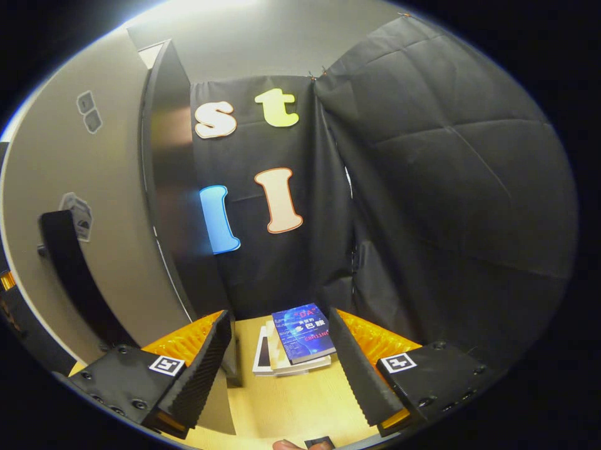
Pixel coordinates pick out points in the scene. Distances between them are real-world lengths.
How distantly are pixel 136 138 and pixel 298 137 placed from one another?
2.543ft

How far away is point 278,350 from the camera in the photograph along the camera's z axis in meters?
0.493

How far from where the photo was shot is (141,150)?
0.211 m

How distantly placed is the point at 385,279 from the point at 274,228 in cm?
55.1

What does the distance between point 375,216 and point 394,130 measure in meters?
0.376

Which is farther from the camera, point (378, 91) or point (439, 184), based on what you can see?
point (378, 91)

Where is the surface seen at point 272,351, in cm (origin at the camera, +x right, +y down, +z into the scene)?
(-7.4, 43.3, 49.1)

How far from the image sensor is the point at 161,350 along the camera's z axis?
67 mm

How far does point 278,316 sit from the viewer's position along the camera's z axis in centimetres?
64.7

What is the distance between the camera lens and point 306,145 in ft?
2.914

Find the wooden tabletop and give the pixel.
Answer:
[283,407]

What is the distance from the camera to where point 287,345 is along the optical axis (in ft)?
1.578

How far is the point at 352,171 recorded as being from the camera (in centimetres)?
80.4

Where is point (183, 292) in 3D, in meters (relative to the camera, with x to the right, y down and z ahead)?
(-0.188, 0.126, 0.269)

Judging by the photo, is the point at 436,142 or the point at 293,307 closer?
the point at 436,142

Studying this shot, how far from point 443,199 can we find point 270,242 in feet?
2.277

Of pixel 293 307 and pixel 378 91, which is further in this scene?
pixel 293 307

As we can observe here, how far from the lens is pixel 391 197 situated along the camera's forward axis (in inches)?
25.54
